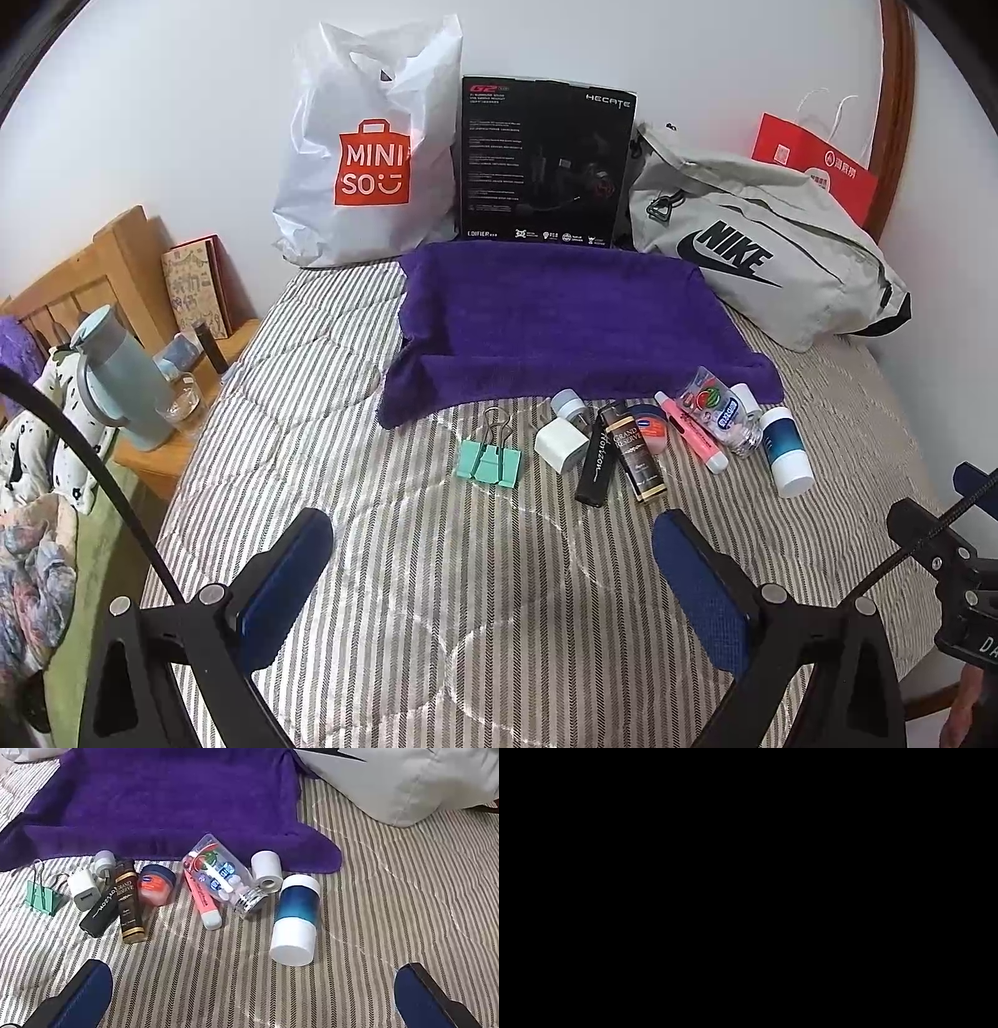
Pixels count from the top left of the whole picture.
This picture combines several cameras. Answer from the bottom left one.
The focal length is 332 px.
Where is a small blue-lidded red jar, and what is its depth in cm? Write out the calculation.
Location: (156, 884)
Edges: (138, 885), (177, 885)
Span in the image = 177 - 138 = 39 px
True span ~ 3.7 cm
Depth = focal length * true span / span in the image = 332 * 3.7 / 39 = 31.5 cm
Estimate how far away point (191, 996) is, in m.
0.25
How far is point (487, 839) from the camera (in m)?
0.40
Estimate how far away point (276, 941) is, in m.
0.26
